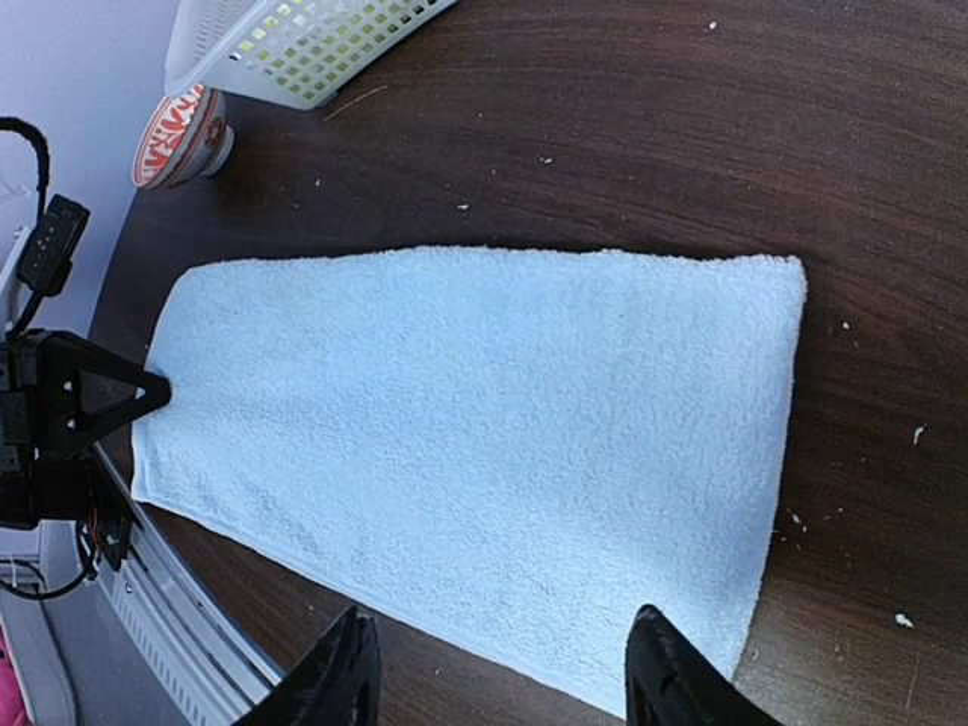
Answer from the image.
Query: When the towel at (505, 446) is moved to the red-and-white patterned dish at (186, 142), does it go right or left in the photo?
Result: left
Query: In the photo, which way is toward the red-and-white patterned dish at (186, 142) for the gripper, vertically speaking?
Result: up
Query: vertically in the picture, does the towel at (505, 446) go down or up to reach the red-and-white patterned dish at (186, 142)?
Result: up
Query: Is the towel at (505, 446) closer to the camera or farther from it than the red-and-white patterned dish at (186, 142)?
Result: closer
